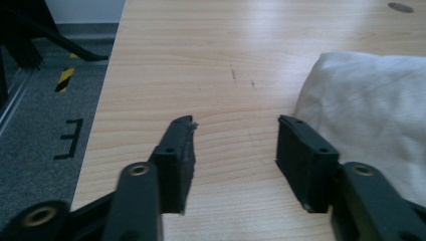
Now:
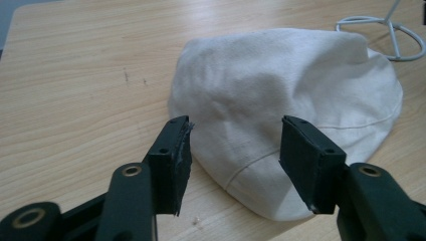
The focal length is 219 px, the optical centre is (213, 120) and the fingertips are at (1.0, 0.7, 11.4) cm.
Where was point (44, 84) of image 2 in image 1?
[154, 66]
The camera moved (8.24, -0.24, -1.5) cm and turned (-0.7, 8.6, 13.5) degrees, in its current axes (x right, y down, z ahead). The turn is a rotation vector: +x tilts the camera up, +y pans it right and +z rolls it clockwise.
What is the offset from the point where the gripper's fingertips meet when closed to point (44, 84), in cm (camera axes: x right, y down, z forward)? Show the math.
In image 1: (154, 66)
Lens distortion: small
With the camera's turn undone = (154, 66) rotated by (0.7, -8.6, -13.5) degrees = (105, 80)
Shift in x = 105 − 44 = 61 px
Pixels from centre = 105 − 213 = -108 px
Depth = (focal length × move right − pixels from centre × move ahead) / shift = (219 × 8.24 − (-108) × (-1.5)) / 61 = (1804.56 − 162) / 61 = 1642.56 / 61 = 26.9 cm
Right of the camera ≈ -21.0 cm
Down from the camera ≈ -4.5 cm
Offset = (right, down, depth) − fingertips = (-21.0, -4.5, 26.9) − (1.0, 0.7, 11.4) = (-22.0, -5.2, 15.5) cm
If I closed now, would that point be between the fingertips? no
